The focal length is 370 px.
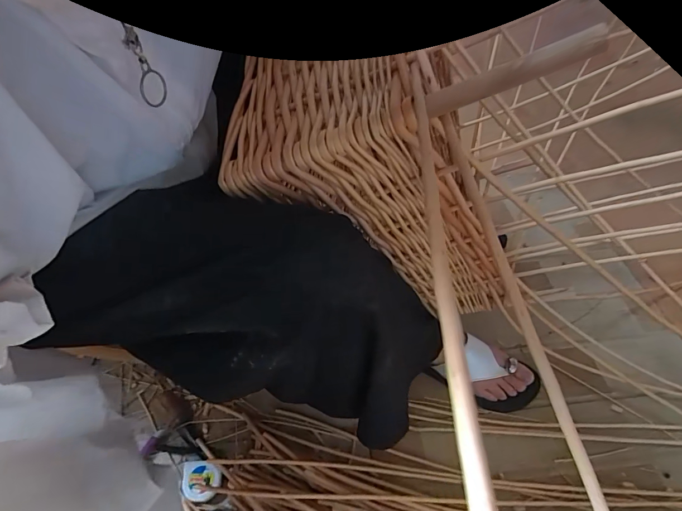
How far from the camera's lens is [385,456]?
22.86 inches

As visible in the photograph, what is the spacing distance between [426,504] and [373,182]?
45.9cm

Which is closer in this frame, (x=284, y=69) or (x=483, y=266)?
(x=284, y=69)

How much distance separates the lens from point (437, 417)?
1.996 ft

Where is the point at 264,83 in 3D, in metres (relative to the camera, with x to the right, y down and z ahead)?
(-0.073, -0.165, 0.358)

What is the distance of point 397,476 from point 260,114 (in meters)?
0.531

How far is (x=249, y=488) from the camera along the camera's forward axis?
516mm

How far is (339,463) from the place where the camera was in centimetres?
55.2

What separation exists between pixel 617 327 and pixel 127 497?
2.909 feet

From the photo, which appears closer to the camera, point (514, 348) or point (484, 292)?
point (484, 292)

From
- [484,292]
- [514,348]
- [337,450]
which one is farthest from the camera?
[514,348]

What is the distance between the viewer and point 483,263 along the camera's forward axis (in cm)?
44.6

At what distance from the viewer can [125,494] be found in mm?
311

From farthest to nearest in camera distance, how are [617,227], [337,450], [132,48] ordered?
[337,450] > [617,227] > [132,48]

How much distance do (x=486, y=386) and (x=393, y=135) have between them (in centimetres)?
51.0

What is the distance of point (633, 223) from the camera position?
0.406m

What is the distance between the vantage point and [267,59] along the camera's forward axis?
1.213 ft

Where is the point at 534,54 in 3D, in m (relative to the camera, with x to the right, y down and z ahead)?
(0.111, -0.115, 0.214)

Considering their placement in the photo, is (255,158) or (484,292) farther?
(484,292)

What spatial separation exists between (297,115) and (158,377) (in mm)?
548

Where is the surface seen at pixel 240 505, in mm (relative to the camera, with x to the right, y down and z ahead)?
(-140, 348, 520)

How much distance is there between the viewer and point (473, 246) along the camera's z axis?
0.408m

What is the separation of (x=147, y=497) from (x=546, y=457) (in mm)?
556
